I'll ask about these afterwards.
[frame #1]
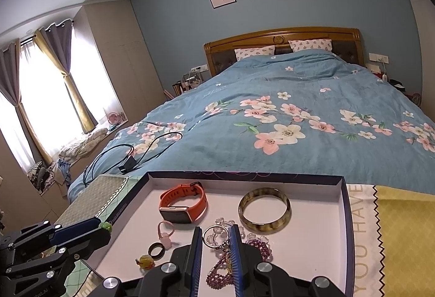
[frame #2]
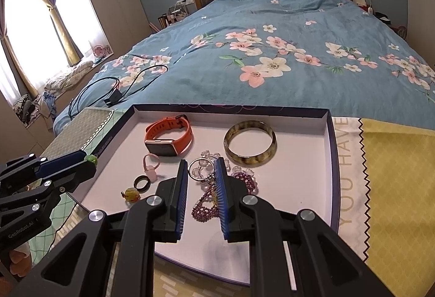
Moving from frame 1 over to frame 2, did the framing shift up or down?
Down
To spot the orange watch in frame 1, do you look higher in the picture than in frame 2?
No
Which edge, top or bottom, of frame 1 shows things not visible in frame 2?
Top
